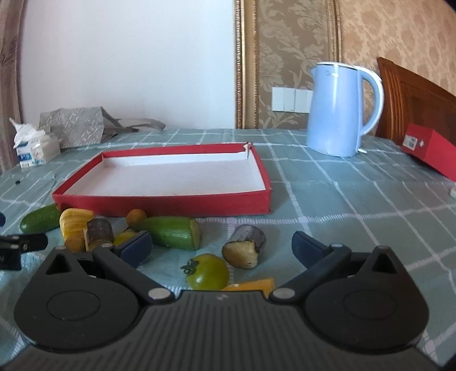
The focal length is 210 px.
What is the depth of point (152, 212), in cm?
25.4
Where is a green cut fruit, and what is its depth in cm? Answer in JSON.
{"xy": [178, 232], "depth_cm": 20.1}
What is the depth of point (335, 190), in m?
0.322
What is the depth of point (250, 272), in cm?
18.7
